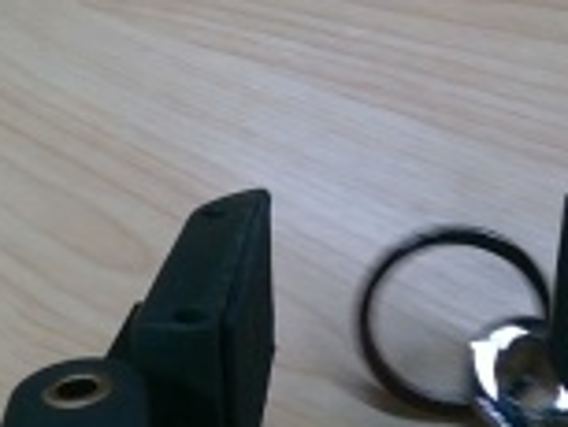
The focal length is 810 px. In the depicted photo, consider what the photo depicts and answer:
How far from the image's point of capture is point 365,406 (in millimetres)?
126

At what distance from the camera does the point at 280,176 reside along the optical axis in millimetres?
152

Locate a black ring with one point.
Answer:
(454,317)

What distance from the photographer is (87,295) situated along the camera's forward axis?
0.146 m

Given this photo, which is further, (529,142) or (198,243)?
(529,142)

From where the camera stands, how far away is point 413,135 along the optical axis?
0.151 metres

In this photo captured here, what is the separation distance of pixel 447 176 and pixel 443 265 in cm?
1.8

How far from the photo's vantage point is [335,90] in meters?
0.160

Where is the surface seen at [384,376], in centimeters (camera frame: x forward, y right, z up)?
(12.8, 1.6, -2.6)

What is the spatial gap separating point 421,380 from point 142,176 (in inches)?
2.63

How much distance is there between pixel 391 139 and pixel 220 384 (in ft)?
0.278

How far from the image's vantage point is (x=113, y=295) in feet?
0.477

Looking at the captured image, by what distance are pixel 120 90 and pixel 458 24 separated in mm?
71

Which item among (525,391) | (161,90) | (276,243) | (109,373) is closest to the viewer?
(109,373)

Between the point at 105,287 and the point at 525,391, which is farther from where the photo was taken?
the point at 105,287

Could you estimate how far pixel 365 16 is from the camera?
0.169 meters

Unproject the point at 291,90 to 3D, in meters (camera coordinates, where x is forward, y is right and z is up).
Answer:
(0.162, 0.002, 0.024)

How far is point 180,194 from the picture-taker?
0.505ft
